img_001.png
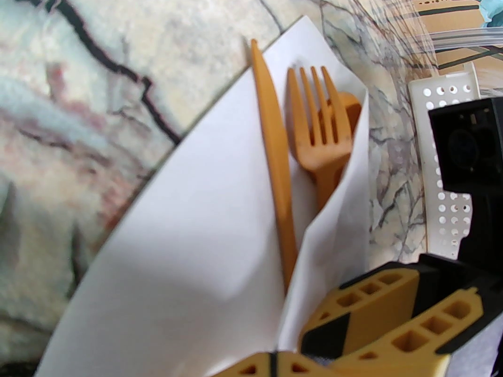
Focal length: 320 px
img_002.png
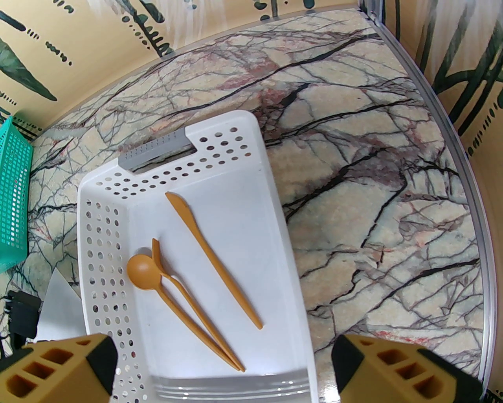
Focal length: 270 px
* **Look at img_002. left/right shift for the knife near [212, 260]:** left 1.7 cm
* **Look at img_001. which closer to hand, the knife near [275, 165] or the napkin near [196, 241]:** the napkin
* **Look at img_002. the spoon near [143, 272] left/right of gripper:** left
